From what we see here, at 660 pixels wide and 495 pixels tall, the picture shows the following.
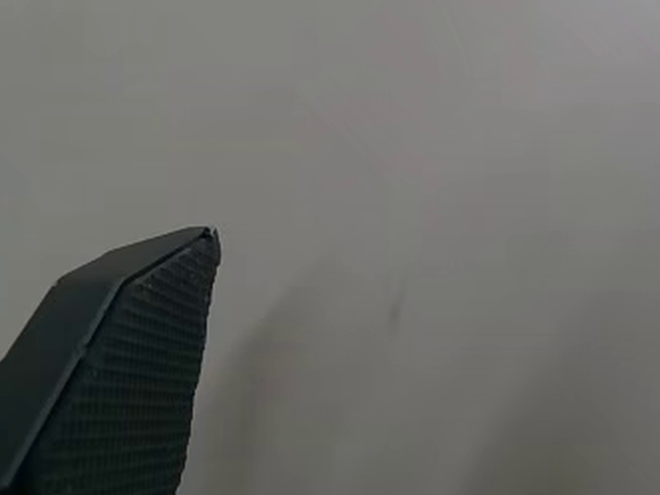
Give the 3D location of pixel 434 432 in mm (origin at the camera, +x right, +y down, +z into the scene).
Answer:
(17, 29, 126)

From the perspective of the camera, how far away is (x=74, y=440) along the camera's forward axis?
0.068 metres

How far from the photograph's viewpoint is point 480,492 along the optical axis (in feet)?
0.390

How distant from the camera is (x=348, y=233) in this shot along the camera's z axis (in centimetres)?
15.5

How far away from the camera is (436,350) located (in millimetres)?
136

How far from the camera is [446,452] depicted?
0.124 metres

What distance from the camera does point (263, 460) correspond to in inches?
4.93

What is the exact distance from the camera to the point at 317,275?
149 millimetres

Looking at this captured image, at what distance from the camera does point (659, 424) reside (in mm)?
115

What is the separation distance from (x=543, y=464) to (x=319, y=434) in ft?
0.115

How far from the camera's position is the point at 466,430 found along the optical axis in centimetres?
12.6

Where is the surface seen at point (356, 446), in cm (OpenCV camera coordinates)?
(0.5, 3.1, 12.6)

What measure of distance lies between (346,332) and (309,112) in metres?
0.062

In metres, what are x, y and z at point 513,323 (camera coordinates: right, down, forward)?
(0.032, 0.013, 0.136)
